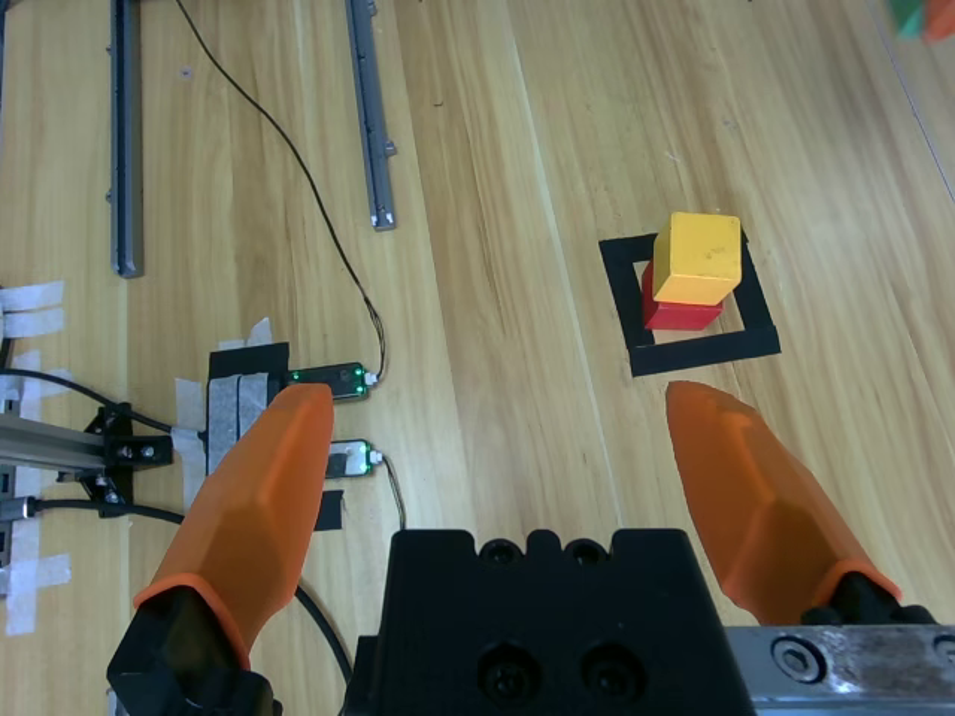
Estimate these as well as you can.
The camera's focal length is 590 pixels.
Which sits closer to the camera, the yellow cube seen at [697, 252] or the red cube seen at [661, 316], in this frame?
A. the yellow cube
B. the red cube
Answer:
A
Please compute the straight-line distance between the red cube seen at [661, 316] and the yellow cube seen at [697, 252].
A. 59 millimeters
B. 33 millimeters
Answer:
A
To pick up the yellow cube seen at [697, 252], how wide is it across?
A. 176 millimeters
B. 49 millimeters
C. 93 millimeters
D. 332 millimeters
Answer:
B
